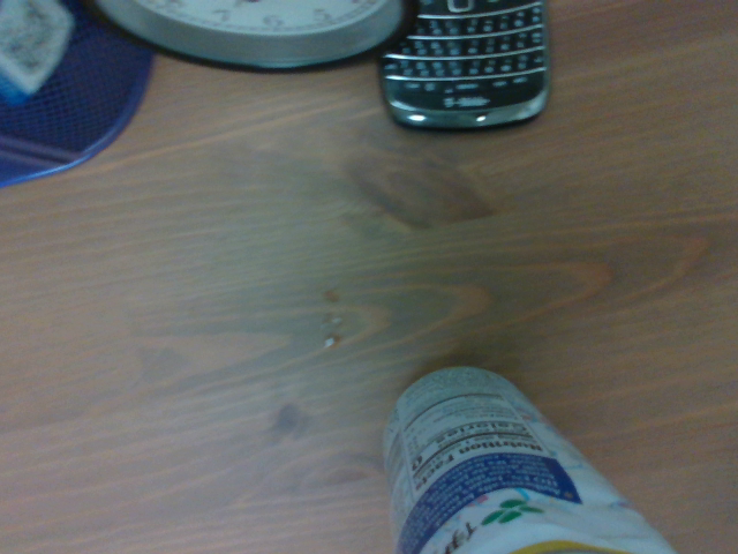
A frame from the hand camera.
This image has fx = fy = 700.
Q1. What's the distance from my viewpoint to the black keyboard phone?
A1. ~24.4 cm

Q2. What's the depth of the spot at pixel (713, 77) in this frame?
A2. ~25.6 cm

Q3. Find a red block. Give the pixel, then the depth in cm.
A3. not in the image

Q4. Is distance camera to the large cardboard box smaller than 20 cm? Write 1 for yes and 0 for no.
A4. large cardboard box not visible

